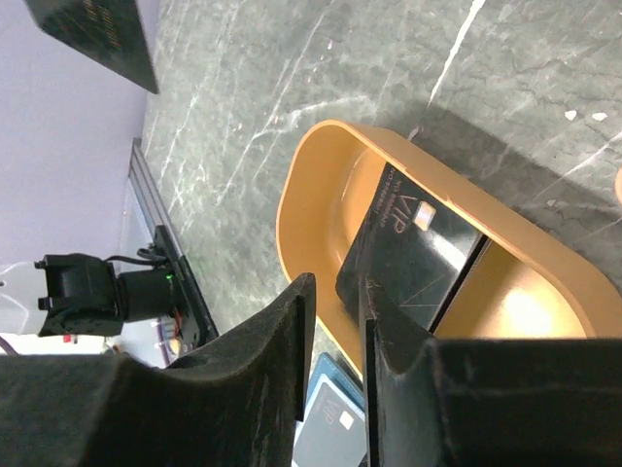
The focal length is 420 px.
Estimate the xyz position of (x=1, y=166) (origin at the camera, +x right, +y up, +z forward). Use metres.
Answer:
(-0.447, 0.097, 0.654)

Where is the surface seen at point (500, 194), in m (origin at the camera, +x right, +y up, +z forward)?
(0.087, 0.018, 0.185)

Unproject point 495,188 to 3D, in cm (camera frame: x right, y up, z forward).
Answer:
(8.5, 2.1, 18.7)

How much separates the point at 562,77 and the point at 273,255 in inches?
9.99

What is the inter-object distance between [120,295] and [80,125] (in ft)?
1.008

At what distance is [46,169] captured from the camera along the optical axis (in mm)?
687

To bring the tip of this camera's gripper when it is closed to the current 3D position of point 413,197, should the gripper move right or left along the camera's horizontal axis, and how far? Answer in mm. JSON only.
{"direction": "right", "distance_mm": 37}

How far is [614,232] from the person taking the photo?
146mm

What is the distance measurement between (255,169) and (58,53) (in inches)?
15.74

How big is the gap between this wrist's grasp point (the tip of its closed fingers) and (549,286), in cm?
9.2

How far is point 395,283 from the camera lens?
200mm

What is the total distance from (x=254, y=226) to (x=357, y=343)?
194mm

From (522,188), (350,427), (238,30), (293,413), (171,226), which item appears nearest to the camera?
(293,413)

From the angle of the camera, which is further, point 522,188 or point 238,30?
point 238,30

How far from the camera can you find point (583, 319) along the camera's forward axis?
0.387ft

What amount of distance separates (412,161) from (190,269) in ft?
1.329

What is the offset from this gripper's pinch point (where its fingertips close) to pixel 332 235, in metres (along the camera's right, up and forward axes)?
(0.005, 0.016, 0.128)

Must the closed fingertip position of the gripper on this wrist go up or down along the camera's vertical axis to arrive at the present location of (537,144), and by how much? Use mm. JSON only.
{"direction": "up", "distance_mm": 55}

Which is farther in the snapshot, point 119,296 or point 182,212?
point 182,212

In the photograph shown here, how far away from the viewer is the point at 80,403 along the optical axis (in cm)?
3.3

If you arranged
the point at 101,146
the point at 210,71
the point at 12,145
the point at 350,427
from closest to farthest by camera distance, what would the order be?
the point at 350,427 → the point at 210,71 → the point at 12,145 → the point at 101,146

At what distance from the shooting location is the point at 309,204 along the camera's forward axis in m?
0.264

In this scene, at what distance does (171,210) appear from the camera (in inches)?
23.10

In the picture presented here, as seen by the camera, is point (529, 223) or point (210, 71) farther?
point (210, 71)

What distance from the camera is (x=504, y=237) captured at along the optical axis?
0.459ft

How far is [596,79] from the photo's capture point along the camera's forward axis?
148mm

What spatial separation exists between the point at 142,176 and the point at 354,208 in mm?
530
